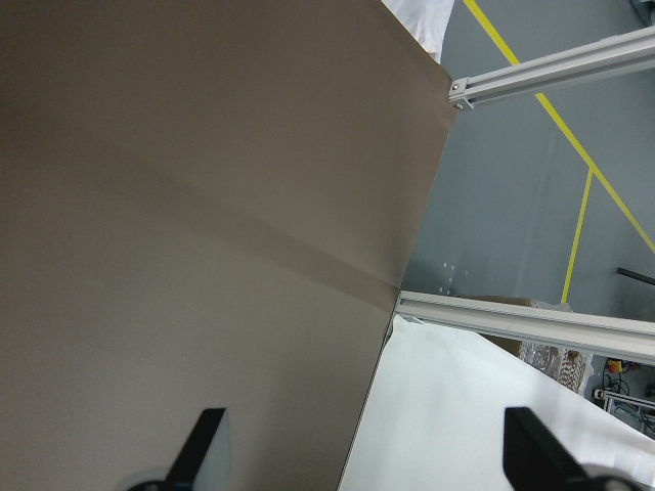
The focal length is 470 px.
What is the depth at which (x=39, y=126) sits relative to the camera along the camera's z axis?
329 mm

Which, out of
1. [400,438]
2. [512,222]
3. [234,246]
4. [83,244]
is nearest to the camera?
[83,244]

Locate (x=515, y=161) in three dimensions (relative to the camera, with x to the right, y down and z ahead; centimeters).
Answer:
(83.0, -36.5, 208.2)

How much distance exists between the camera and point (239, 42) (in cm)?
43.5

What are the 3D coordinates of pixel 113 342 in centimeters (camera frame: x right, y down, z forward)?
(-16.0, 7.4, 35.7)

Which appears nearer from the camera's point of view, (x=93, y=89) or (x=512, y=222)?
(x=93, y=89)

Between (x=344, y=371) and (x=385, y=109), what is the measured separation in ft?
1.004

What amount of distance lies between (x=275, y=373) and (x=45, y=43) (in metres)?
0.330

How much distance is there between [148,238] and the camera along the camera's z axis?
0.374 metres

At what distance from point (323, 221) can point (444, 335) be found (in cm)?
30.2

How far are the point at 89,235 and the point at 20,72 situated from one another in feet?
0.393

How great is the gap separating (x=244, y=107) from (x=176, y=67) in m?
0.067

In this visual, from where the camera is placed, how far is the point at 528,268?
2090 mm

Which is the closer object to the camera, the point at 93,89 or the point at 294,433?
the point at 93,89

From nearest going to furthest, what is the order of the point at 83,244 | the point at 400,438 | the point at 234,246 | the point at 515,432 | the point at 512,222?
the point at 515,432, the point at 83,244, the point at 234,246, the point at 400,438, the point at 512,222

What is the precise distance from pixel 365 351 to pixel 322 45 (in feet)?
1.113

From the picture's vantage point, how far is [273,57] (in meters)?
0.459

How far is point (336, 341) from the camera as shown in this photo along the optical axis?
0.511m

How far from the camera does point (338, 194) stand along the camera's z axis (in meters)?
0.508

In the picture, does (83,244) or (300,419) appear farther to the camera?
(300,419)

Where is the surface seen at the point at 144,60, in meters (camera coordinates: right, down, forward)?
(-0.144, -0.146, 0.377)

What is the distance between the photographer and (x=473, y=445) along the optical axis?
28.52 inches

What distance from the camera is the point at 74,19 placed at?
1.138 feet
